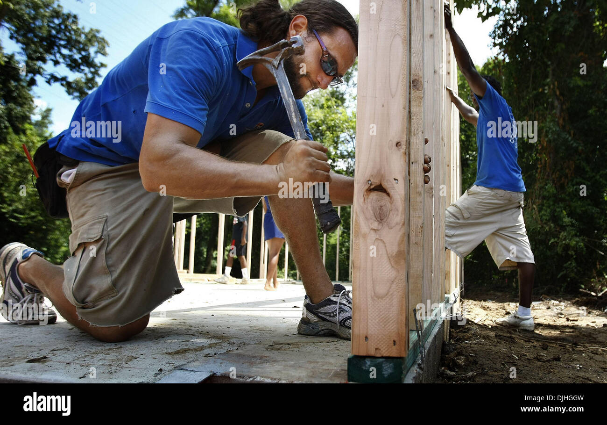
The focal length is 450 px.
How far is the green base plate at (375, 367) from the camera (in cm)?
116.9
